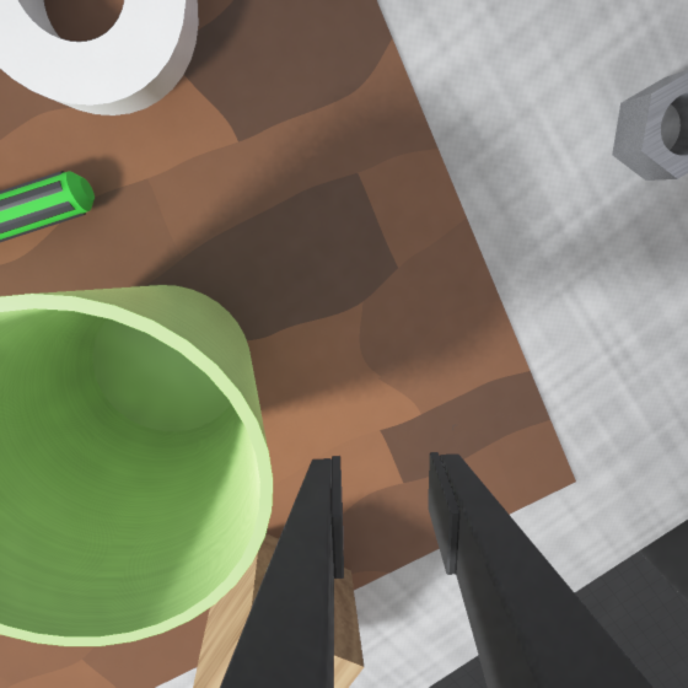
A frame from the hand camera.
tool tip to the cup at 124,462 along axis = 4.9 cm.
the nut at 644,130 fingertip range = 15.4 cm.
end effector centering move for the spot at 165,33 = Left: 6.4 cm / up: 11.5 cm.
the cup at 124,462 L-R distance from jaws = Left: 9.1 cm.
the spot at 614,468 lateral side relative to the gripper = Right.
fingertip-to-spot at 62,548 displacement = Left: 9.3 cm / down: 2.9 cm / forward: 0.9 cm.
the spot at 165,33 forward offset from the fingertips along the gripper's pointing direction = 6.4 cm.
